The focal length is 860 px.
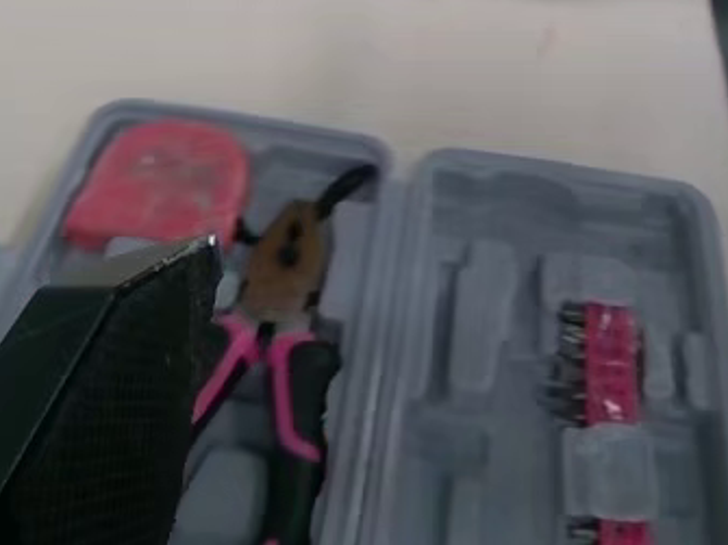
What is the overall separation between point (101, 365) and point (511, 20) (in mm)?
381

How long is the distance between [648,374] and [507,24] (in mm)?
201

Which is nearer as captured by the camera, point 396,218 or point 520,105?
point 396,218

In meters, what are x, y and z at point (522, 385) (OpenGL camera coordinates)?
(0.055, -0.038, -0.291)

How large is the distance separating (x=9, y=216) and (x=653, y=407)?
0.790 feet

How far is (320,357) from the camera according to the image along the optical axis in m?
0.286

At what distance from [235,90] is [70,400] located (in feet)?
1.048

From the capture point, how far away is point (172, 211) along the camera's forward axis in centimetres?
31.2

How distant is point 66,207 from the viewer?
0.314m

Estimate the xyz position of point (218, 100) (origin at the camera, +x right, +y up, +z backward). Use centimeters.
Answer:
(-6.1, 7.4, -36.7)

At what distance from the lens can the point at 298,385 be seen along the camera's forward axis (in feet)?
0.916

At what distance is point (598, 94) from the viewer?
0.388 metres

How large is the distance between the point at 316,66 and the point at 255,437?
18.1 cm

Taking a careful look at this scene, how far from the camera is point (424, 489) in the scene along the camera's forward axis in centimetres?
26.9

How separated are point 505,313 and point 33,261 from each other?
16.2 cm

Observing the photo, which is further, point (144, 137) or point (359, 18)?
point (359, 18)

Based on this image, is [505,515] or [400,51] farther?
[400,51]

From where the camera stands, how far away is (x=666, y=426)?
0.934 ft

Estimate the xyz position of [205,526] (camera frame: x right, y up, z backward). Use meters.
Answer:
(-0.045, -0.073, -0.258)

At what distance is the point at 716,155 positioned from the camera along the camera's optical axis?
37.1 cm

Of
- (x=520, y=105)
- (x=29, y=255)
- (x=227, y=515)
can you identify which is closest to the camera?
(x=227, y=515)

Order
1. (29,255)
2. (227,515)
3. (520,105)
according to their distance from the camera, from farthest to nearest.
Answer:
(520,105) → (29,255) → (227,515)

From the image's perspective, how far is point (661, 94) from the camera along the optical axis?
392mm
